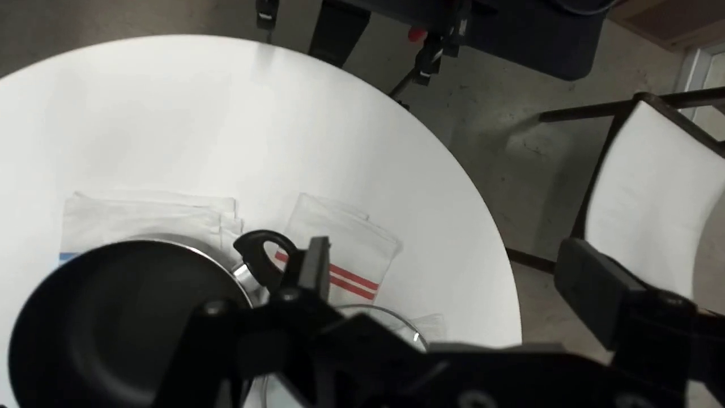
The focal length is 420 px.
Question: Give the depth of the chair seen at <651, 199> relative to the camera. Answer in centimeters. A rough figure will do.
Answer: 118 cm

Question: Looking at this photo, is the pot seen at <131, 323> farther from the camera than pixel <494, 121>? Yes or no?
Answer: no

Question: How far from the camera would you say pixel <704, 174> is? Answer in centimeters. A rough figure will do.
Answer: 122 cm

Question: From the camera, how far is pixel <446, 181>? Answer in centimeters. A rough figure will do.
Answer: 61 cm

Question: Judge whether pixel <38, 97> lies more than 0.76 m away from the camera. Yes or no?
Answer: no

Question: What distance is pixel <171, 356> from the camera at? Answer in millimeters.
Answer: 536 mm

